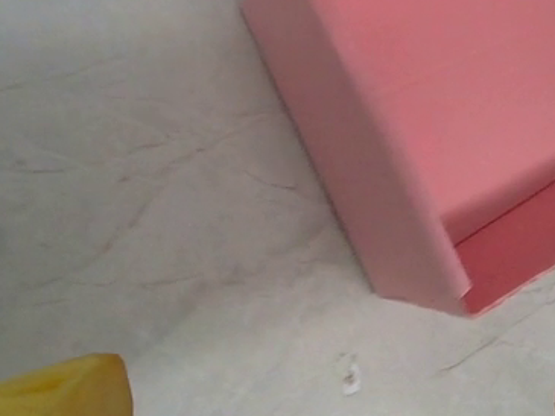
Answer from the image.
Question: Estimate the distance from the fingertips to the paper box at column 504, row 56. Roughly is fine.
Answer: Approx. 17 cm.

